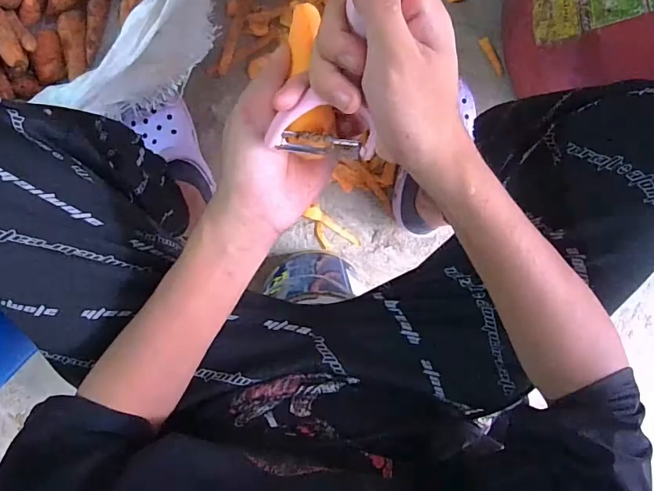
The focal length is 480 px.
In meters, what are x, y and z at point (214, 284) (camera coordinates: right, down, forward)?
(-0.074, 0.027, 0.311)

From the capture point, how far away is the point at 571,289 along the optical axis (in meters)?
0.28

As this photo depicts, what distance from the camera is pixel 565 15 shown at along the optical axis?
446 millimetres

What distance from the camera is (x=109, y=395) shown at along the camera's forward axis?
30.3cm

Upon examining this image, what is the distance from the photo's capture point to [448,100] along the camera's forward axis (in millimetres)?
232

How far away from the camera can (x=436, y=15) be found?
21.8 cm

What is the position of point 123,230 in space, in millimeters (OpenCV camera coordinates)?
(-154, -9, 343)

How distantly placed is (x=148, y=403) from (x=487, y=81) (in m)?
0.63

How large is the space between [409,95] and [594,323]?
19.2 centimetres

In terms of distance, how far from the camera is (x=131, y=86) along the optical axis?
1.900 ft

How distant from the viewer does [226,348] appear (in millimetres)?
379

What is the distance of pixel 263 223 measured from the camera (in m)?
0.30

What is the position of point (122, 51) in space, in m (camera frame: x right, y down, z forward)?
(-0.239, -0.227, 0.497)

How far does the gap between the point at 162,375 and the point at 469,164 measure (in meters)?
0.24

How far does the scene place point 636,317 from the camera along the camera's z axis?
33.17 inches
